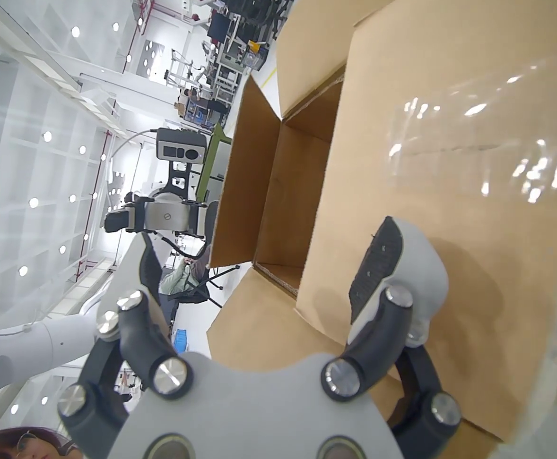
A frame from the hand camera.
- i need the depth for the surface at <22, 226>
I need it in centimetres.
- 396.5 centimetres
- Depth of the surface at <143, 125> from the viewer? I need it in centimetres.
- 582.7 centimetres
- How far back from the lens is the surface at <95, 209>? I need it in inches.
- 233.2 inches
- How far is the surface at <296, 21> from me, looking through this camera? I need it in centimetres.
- 27.6 centimetres
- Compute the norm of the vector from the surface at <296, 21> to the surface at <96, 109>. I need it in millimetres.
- 7112 millimetres
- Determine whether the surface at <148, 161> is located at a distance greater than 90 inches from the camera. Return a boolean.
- true
